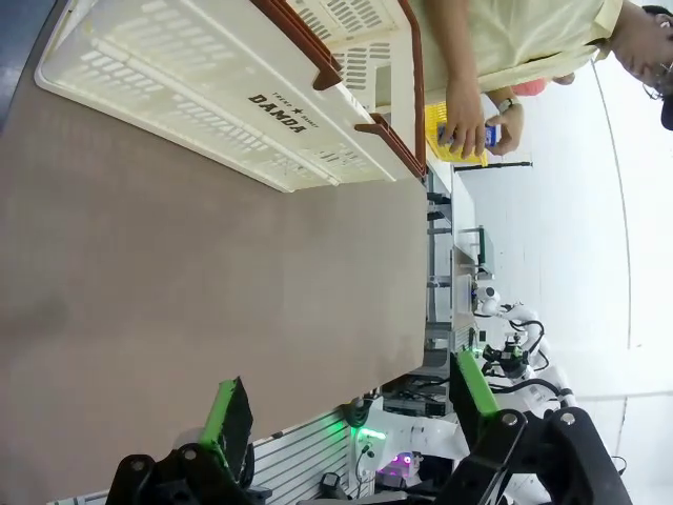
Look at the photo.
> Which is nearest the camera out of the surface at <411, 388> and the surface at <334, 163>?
The surface at <334, 163>
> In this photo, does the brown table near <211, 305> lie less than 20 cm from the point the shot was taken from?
No
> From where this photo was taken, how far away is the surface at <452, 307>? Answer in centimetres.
255.7 cm
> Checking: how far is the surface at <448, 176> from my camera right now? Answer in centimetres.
166.6 cm
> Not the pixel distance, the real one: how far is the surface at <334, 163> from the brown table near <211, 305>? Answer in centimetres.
21.3 cm
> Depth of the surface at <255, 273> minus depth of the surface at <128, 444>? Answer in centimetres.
18.7 cm
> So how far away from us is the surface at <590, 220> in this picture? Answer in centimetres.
389.0 cm
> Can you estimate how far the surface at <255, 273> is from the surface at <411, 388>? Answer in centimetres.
280.5 cm
